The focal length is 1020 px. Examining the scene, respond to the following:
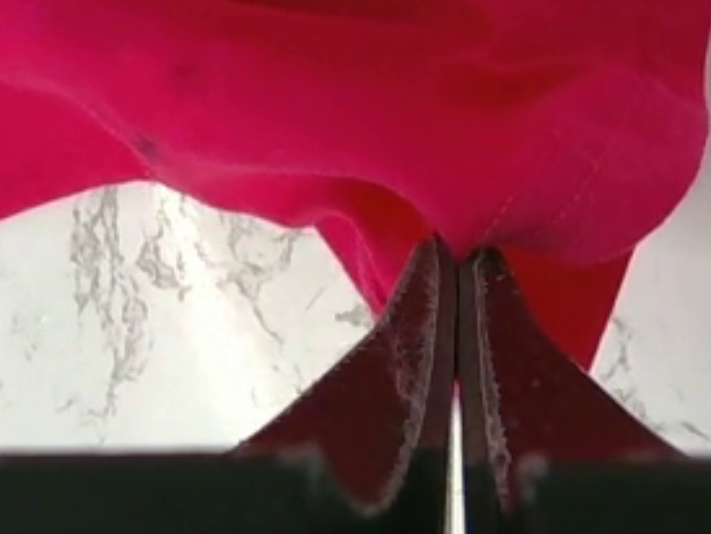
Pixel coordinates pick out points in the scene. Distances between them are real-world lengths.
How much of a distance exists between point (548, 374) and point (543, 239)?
67 mm

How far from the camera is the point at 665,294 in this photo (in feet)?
0.746

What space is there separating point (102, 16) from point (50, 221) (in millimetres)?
78

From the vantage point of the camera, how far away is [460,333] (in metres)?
0.111

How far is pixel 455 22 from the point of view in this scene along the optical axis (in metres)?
0.210

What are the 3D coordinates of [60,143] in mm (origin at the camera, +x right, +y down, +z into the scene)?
(-78, -34, 280)

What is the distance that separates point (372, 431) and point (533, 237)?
8.0 cm

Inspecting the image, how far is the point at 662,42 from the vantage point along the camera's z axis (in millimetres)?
199

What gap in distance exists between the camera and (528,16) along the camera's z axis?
20.3cm

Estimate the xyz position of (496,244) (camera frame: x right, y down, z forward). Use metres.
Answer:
(0.022, -0.003, 0.154)

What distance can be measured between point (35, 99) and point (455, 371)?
0.205 m

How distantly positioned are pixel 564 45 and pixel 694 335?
0.246ft

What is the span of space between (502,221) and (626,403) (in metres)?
0.104

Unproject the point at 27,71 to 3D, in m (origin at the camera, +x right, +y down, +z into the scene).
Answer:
(-0.079, -0.048, 0.251)

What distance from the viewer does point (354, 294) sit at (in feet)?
0.857

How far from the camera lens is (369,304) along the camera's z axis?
25.3 centimetres

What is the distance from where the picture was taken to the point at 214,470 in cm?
3.6

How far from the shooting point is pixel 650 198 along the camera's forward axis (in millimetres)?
183
